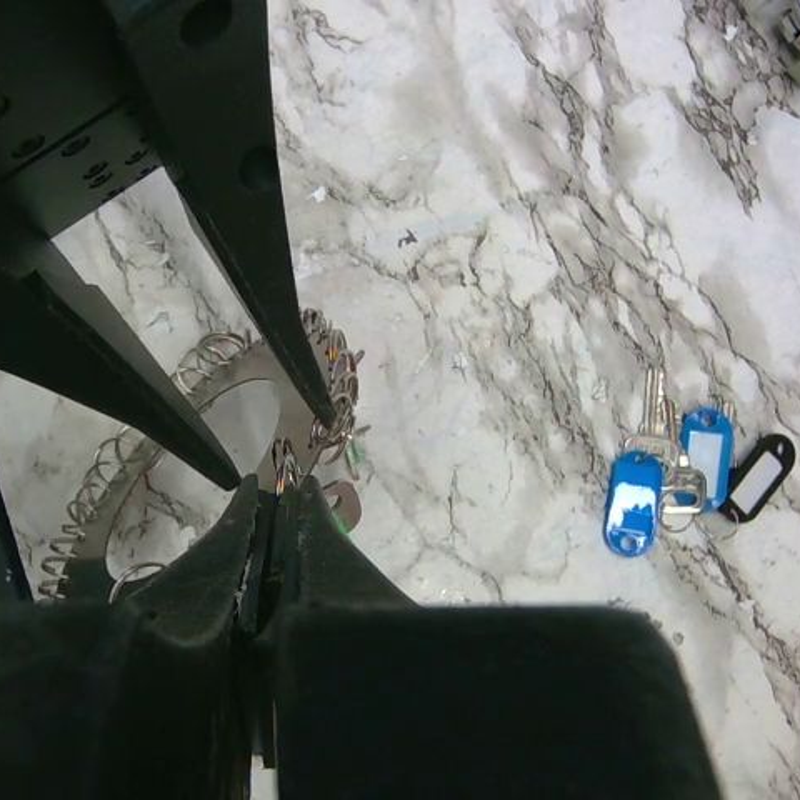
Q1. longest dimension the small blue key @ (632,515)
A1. 4.8 centimetres

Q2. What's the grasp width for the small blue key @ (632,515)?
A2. 2.2 centimetres

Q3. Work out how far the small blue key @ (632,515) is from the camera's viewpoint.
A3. 29.7 centimetres

